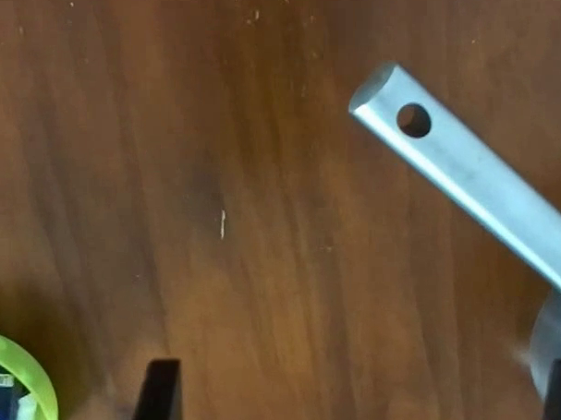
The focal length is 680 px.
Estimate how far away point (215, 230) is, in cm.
36.8
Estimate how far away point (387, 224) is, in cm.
36.6
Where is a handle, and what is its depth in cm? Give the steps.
Pixel: (396, 108)
Endpoints: (470, 213), (510, 168)
Apparent span = √((510 - 470)² + (213 - 168)²) = 60 px
Physical span ≈ 2.2 cm
Distance = focal length · physical span / apparent span = 680 · 2.2 / 60 = 24.9 cm
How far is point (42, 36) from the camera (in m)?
0.335
